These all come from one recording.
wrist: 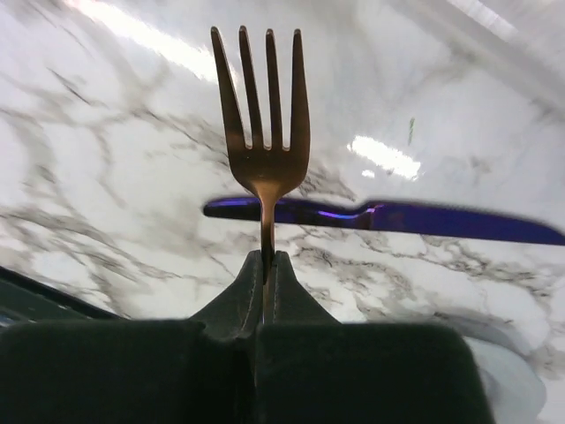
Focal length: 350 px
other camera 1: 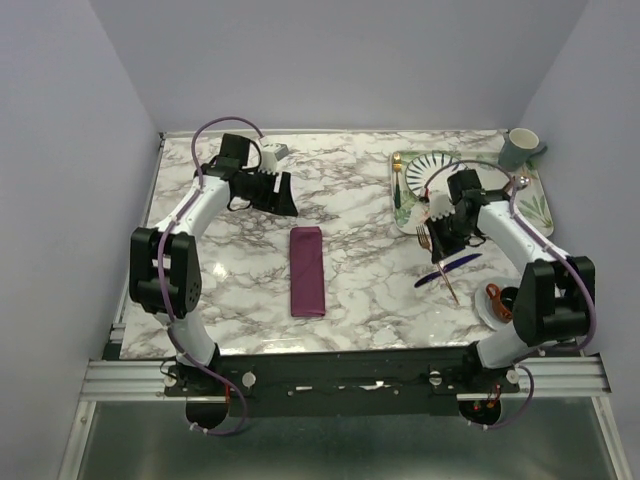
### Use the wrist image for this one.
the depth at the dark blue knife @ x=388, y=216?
20.2 cm

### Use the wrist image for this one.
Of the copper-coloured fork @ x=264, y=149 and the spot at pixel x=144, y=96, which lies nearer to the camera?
The copper-coloured fork @ x=264, y=149

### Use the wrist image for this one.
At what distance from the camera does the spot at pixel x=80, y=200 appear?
23.9 cm

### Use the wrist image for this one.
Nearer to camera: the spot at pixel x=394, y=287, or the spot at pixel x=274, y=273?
The spot at pixel x=274, y=273

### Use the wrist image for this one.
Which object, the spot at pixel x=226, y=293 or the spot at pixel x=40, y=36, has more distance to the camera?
The spot at pixel x=40, y=36

